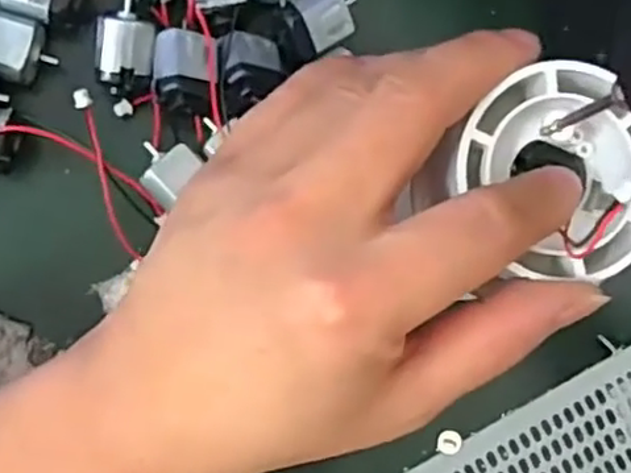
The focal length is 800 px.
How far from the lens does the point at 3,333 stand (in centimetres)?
25.3

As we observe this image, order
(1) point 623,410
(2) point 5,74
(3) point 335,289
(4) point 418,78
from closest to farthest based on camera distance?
(3) point 335,289
(4) point 418,78
(2) point 5,74
(1) point 623,410

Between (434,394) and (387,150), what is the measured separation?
0.191 feet

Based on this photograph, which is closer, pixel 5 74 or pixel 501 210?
pixel 501 210

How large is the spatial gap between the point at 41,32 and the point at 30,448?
12.8 centimetres

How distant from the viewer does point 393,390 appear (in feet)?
0.592

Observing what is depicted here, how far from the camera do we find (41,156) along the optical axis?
0.875 ft

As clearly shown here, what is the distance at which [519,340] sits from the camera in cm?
18.6

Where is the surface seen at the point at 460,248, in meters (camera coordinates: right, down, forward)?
(0.029, 0.002, 0.161)

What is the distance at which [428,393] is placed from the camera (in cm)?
18.5

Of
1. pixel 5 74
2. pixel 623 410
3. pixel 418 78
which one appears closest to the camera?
pixel 418 78

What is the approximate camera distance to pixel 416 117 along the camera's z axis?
0.573 feet

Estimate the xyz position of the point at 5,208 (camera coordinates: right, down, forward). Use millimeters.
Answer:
(-100, -9, 262)

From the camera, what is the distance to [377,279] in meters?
0.156

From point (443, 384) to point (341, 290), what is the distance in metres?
0.046

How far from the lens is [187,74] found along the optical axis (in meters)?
0.241

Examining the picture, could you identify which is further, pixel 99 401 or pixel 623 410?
pixel 623 410

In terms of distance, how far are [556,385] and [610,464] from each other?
34 mm

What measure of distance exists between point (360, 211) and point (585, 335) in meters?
0.142

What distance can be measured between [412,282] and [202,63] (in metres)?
0.119

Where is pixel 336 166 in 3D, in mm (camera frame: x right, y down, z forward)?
(5, -15, 172)

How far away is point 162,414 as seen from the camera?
0.182 m

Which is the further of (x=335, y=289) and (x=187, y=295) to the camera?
(x=187, y=295)
